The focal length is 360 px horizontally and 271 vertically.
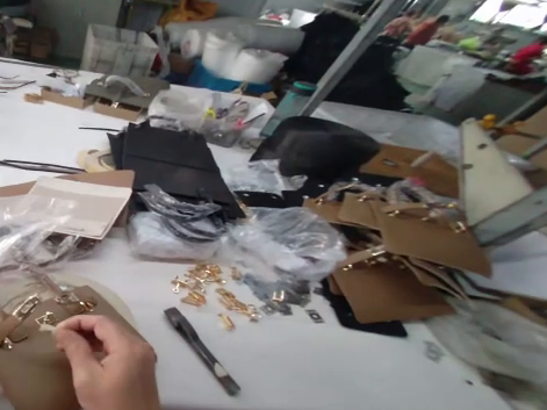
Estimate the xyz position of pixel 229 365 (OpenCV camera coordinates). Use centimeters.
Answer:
(-5.0, 29.2, 51.0)

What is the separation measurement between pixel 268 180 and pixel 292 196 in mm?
95

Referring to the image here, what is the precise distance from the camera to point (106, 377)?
0.28 metres

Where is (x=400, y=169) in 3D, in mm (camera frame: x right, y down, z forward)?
(365, -146, 1525)

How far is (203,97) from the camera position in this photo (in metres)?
1.22

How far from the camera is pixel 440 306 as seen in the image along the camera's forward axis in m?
0.87

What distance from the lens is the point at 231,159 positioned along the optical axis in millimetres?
1139

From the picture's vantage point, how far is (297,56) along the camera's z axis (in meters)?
4.05

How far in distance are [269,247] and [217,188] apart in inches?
8.56

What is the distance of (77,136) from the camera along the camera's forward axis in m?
0.89

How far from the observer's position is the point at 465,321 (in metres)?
0.84

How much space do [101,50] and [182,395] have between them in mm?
3064

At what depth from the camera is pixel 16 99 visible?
0.97 meters

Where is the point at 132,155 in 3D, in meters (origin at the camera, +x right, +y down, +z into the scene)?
(-0.299, -0.160, 0.814)

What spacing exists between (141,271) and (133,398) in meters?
0.32

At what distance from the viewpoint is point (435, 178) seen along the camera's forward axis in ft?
5.47
